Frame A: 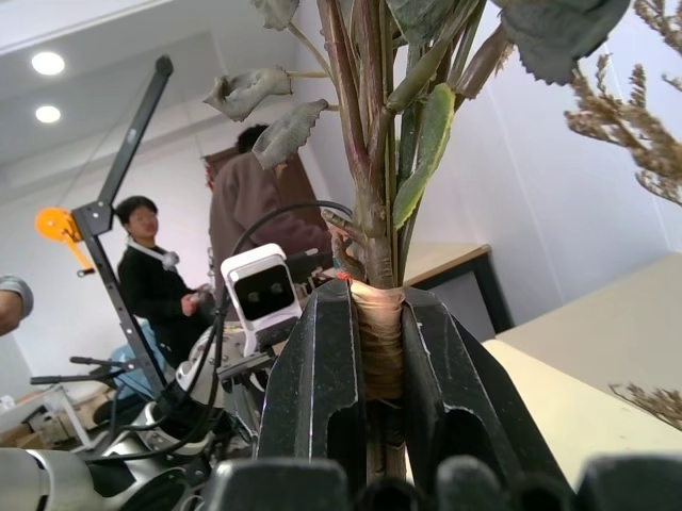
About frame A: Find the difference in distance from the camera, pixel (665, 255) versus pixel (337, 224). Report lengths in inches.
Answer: 28.6 inches
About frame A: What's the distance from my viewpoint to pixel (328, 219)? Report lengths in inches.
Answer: 3.7 inches
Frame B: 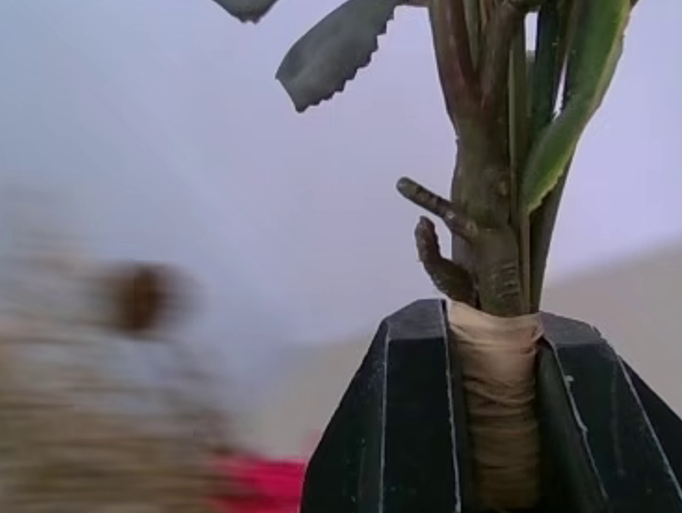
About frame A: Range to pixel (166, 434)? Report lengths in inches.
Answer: 14.5 inches
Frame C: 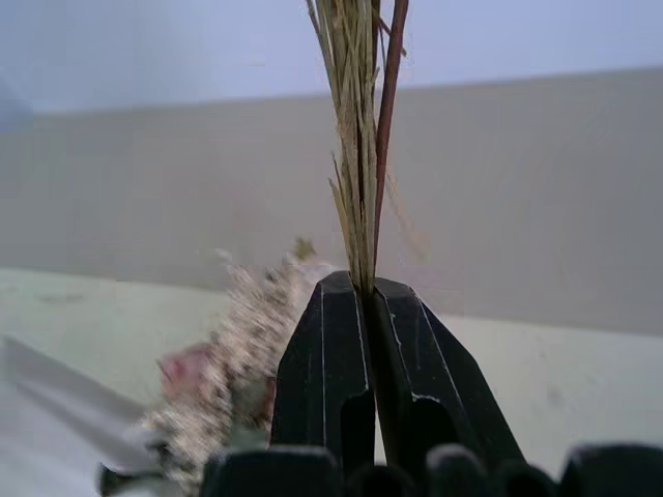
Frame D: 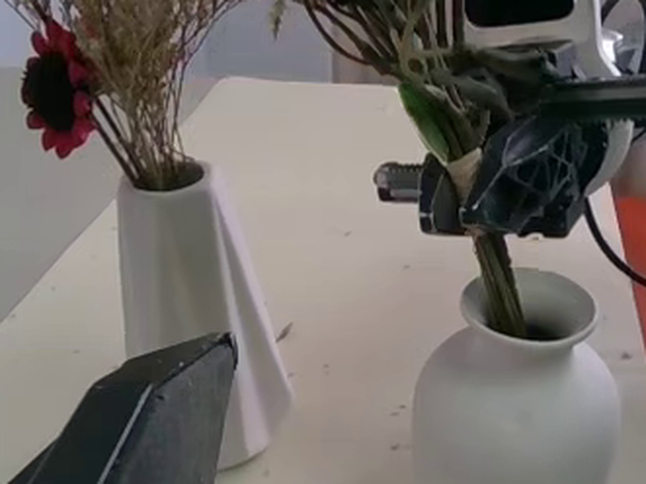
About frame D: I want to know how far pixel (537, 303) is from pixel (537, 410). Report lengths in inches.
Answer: 1.8 inches
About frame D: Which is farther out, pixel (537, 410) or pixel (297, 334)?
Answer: pixel (297, 334)
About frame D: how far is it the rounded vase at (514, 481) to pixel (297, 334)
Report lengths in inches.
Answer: 9.1 inches
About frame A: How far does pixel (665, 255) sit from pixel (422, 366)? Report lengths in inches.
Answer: 38.5 inches
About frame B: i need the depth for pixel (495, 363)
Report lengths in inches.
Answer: 3.1 inches
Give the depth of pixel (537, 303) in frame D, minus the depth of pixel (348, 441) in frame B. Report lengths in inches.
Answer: 8.0 inches
